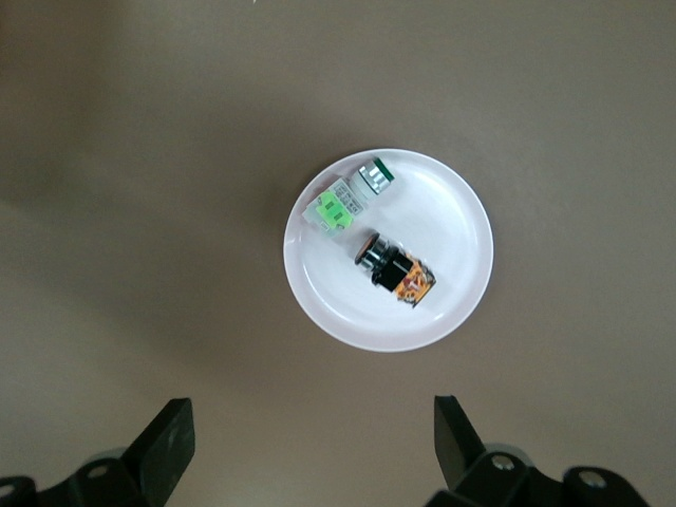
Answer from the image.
lateral correction for the orange switch located at (397, 270) - right
end effector tip to the plate located at (449, 306) distance - 243mm
gripper-frame vertical shift to the orange switch located at (397, 270) - up 24mm
the orange switch located at (397, 270) forward distance from tips along the gripper's axis - 192mm
